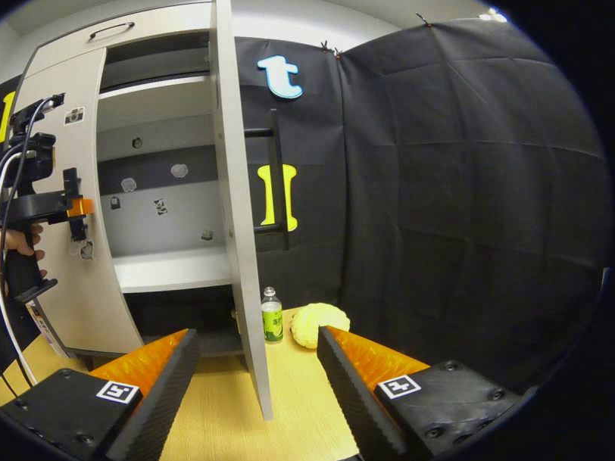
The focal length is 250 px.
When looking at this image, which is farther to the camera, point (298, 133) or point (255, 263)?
point (298, 133)

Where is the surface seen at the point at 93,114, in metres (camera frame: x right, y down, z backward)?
(-0.338, -0.223, -0.237)

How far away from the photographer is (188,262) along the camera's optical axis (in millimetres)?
572

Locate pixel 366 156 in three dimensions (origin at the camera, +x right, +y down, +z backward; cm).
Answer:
(24.7, -32.5, -90.6)

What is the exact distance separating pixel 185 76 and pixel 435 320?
129.8 cm

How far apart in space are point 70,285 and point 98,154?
1.593 ft

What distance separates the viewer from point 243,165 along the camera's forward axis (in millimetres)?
173

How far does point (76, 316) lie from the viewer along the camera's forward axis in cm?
31.7

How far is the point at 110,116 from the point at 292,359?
91.9 centimetres

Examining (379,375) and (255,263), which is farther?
(255,263)

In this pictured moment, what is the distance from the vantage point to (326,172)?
0.89 meters

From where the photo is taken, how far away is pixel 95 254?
0.33m

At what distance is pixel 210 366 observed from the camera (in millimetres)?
566

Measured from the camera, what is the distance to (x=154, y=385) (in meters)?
0.07

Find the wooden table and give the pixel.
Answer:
(222,437)

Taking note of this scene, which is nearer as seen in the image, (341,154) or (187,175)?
(187,175)

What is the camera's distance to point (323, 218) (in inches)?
36.59

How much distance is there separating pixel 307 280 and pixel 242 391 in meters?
0.56

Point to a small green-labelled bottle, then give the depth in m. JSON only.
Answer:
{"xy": [272, 315], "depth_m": 0.661}
